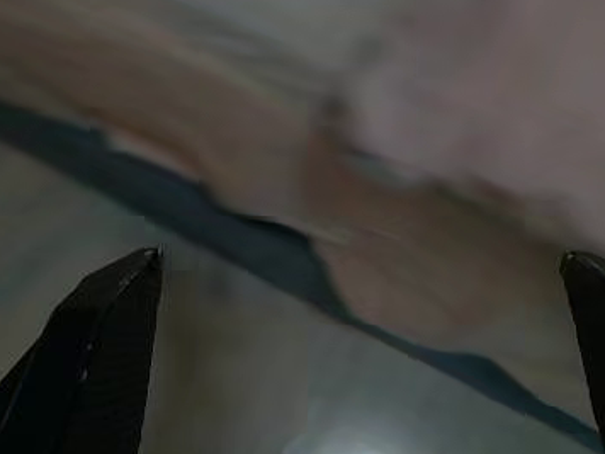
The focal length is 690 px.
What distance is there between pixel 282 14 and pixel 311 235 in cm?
13.5

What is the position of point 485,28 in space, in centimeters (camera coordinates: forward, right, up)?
(22.0, 5.9, 6.5)

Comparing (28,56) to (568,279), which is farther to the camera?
(28,56)

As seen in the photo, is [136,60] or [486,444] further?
[486,444]

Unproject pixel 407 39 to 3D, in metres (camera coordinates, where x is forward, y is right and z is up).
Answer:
(0.236, 0.036, 0.065)

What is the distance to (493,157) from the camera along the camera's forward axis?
0.714 ft

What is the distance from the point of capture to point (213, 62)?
304mm

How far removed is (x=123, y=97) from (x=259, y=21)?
9.8cm

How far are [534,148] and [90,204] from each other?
27.46 inches

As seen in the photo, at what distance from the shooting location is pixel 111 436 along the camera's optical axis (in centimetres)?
8.6

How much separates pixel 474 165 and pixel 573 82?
0.128ft

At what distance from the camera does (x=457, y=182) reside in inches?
8.81

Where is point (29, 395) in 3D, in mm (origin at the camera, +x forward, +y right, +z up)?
(77, -30, -18)

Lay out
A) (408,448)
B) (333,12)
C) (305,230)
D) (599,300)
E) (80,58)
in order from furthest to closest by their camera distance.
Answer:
(408,448), (305,230), (80,58), (333,12), (599,300)

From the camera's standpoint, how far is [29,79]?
1.326 ft

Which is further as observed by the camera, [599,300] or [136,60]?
[136,60]

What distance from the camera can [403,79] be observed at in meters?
0.231

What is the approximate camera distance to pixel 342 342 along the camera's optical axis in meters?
0.717

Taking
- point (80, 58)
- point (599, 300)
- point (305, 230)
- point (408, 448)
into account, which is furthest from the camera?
point (408, 448)

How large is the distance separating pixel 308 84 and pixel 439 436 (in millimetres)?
497

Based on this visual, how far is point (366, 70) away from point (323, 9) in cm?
7.2

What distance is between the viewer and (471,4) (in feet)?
0.736

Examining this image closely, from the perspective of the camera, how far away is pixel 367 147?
23.3cm
